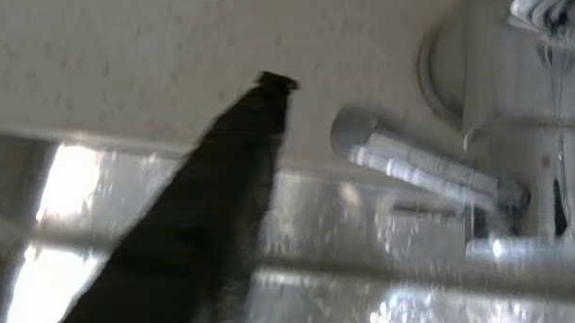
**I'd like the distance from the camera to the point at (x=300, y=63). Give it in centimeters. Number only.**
23.5

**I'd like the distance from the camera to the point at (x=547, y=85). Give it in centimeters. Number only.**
15.1

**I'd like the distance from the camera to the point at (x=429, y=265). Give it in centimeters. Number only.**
38.3

